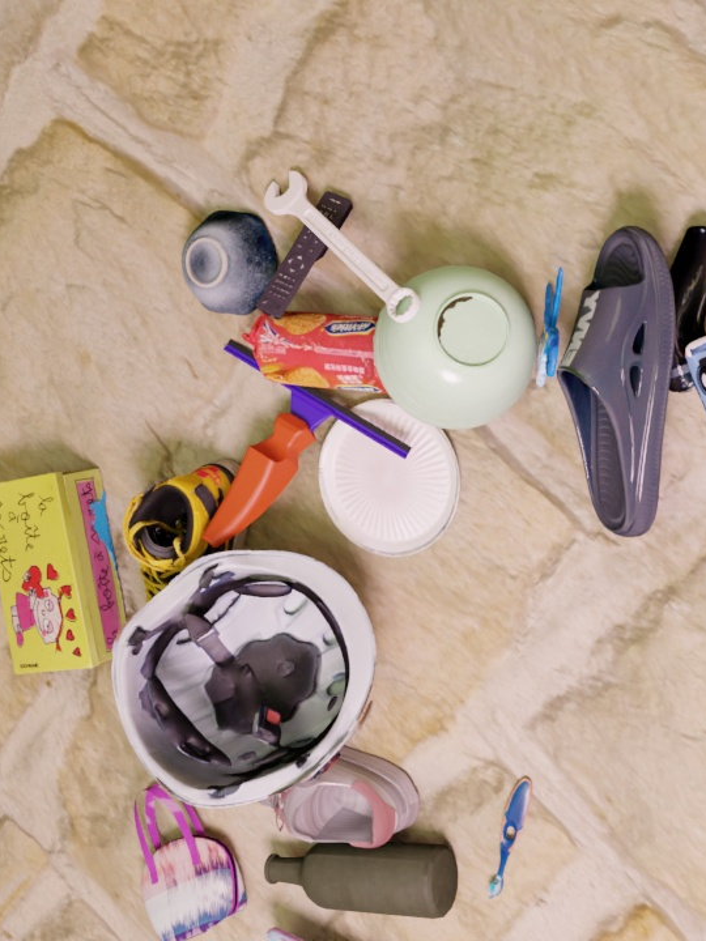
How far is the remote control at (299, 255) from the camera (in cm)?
115.7
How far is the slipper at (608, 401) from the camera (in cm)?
102.1
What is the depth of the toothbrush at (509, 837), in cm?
118.0
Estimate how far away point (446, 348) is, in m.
1.018
